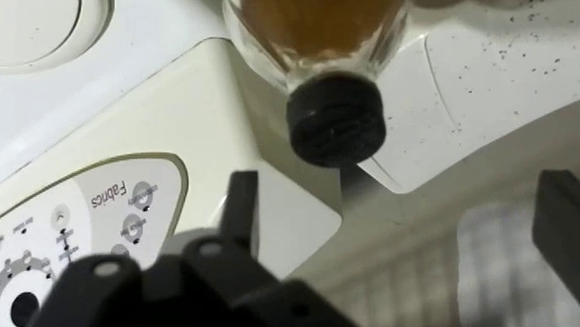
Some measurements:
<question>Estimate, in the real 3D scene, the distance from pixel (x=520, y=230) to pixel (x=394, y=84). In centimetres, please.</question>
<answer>31.5 cm</answer>
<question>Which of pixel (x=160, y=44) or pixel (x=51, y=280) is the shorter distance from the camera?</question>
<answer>Pixel (x=160, y=44)</answer>
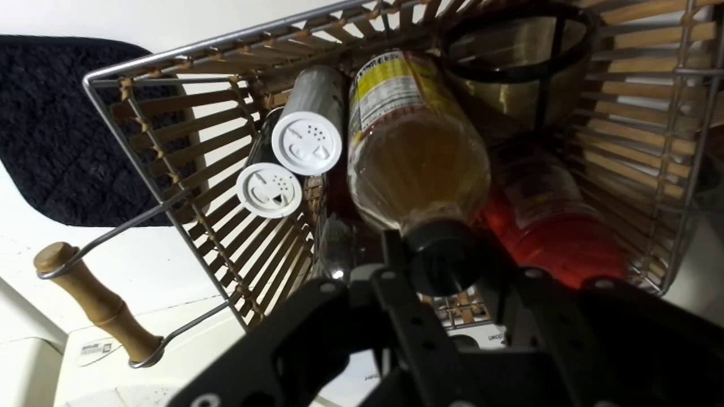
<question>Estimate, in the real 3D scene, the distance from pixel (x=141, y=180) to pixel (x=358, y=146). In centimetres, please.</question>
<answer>24.4 cm</answer>
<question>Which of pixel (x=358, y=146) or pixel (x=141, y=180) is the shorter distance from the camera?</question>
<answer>Pixel (x=358, y=146)</answer>
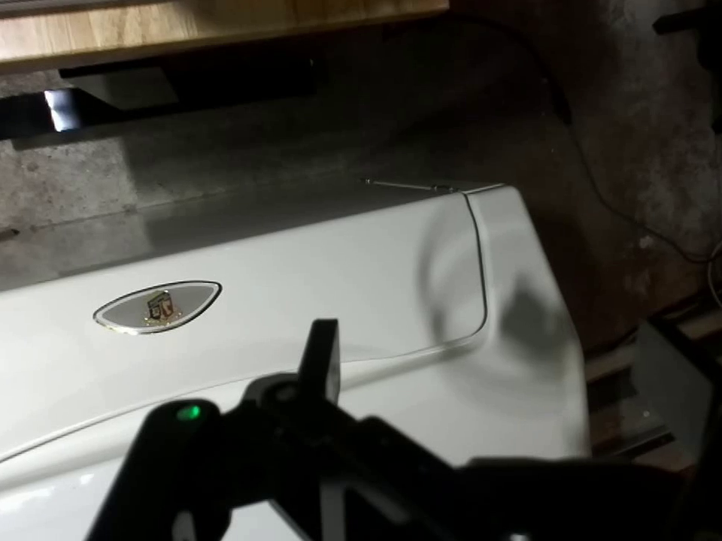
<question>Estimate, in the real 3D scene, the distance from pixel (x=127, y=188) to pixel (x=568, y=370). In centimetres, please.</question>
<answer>106.3 cm</answer>
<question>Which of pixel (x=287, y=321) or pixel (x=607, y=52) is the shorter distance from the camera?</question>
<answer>Pixel (x=287, y=321)</answer>
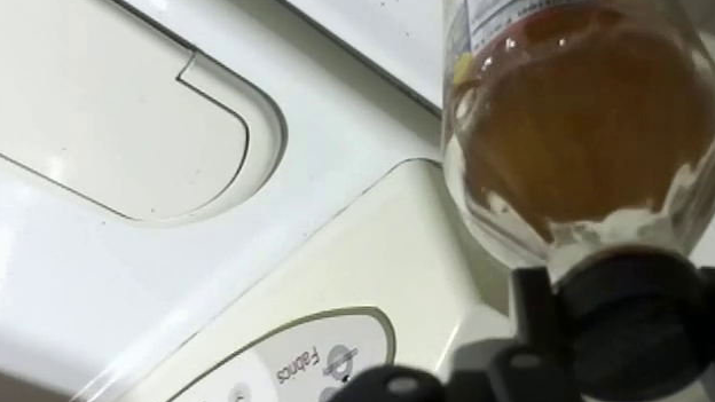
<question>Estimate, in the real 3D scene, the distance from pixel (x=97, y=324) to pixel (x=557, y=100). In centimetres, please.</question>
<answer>42.1 cm</answer>
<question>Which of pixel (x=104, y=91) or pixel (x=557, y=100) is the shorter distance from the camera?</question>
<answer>Pixel (x=557, y=100)</answer>
